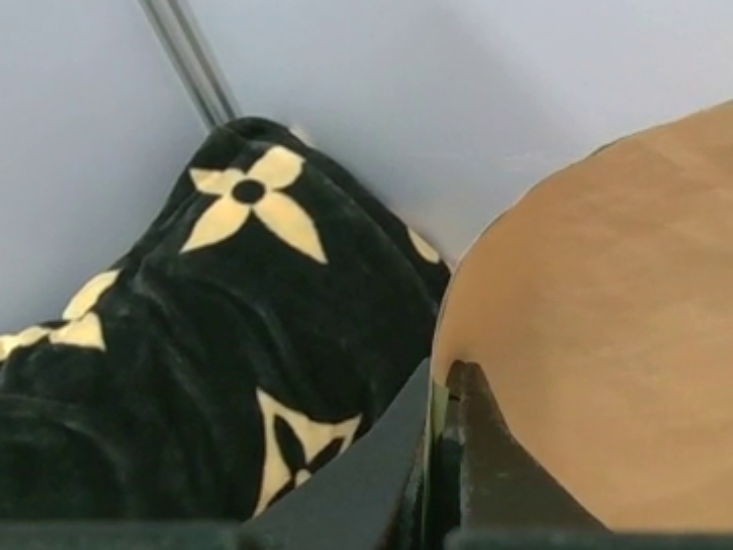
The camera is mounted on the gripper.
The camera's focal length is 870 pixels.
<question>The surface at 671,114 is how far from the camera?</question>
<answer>25.3 in.</answer>
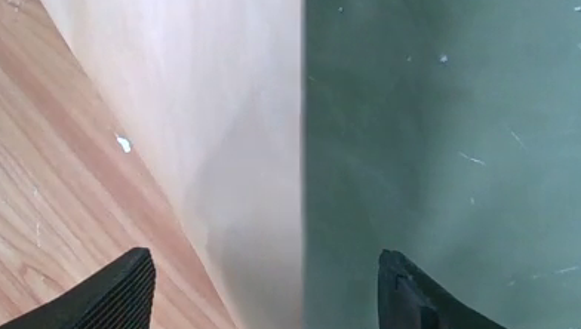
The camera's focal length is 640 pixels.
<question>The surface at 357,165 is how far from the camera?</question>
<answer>7.5 in.</answer>
